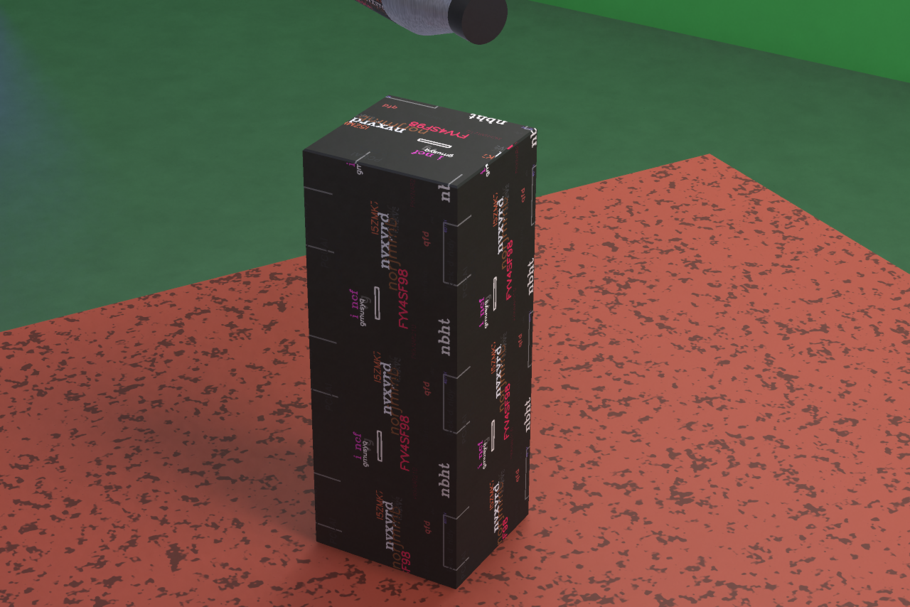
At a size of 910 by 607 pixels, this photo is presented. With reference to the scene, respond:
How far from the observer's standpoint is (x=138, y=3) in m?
3.73

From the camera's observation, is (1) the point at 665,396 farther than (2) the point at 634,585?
Yes

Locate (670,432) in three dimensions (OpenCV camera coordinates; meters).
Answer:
(0.107, 0.064, 1.040)

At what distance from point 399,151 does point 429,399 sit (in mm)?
107

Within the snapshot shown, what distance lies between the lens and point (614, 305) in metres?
1.16

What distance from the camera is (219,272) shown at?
9.231 ft

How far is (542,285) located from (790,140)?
209.3cm

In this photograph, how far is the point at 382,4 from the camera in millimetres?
1144

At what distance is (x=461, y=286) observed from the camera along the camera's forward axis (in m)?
0.85

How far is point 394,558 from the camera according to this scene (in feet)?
3.06

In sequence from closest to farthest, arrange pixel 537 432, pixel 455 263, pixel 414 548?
pixel 455 263, pixel 414 548, pixel 537 432

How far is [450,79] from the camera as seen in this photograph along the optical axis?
11.205ft

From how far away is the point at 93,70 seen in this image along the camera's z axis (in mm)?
3449

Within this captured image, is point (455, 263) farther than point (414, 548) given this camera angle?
No

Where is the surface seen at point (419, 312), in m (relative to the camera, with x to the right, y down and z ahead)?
(-0.015, 0.004, 0.867)

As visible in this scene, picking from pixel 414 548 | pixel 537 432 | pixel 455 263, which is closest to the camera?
pixel 455 263

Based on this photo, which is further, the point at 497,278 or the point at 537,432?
the point at 537,432

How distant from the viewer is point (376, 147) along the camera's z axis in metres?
0.86

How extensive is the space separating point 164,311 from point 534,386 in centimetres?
21.6

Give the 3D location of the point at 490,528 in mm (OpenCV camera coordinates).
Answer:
(16, 101, 940)

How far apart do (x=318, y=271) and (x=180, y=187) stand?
2.20 metres

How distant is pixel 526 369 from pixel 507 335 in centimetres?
3.2

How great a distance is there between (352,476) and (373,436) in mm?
27
